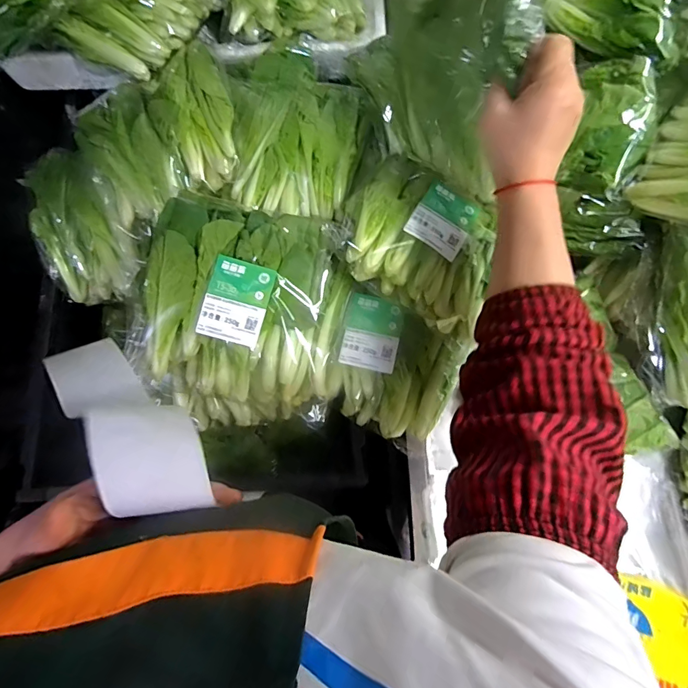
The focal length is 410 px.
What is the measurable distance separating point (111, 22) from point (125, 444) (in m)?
0.506

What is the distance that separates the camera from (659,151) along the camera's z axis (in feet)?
1.314

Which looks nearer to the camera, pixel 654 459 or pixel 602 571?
pixel 602 571

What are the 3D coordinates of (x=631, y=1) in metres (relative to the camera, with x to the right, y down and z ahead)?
(0.293, -0.351, 0.390)

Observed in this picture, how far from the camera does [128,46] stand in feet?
1.541

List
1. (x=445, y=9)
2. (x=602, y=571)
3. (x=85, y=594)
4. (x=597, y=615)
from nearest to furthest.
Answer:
1. (x=597, y=615)
2. (x=602, y=571)
3. (x=85, y=594)
4. (x=445, y=9)

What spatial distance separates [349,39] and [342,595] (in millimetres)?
589

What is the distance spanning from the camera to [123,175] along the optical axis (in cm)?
48.4

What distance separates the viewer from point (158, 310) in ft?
1.358

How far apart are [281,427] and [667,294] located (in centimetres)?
45.9

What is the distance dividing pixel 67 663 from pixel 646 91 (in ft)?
2.029

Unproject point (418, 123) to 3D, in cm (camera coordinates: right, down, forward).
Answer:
(8.3, -24.8, 44.4)

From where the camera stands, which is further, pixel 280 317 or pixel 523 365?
pixel 280 317

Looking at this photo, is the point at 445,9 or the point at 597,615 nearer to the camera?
the point at 597,615

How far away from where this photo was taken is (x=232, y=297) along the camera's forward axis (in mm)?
408

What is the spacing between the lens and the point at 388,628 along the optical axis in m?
0.192

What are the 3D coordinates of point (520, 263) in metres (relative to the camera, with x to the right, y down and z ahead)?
(0.140, -0.065, 0.320)

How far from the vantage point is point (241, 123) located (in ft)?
1.503

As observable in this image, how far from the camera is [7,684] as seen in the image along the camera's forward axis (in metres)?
0.206

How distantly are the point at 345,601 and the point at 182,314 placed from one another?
11.80 inches

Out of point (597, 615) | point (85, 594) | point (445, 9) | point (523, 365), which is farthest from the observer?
point (445, 9)

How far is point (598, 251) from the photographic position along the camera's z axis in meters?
0.465
